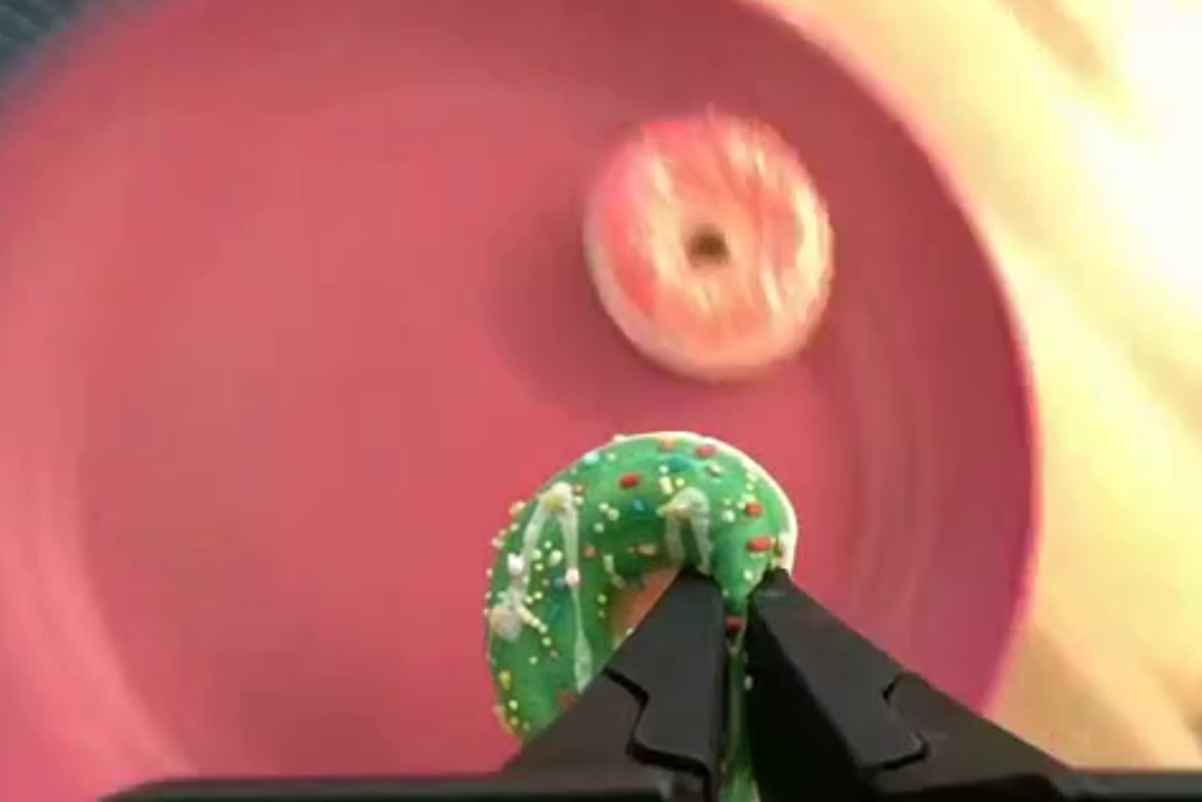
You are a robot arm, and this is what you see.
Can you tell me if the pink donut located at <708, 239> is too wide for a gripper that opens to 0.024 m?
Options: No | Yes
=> Yes
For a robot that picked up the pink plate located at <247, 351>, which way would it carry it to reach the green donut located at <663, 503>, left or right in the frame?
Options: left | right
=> right
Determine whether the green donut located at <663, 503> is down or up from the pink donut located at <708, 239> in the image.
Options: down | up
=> down
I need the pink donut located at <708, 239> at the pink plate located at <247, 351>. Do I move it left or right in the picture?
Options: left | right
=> left
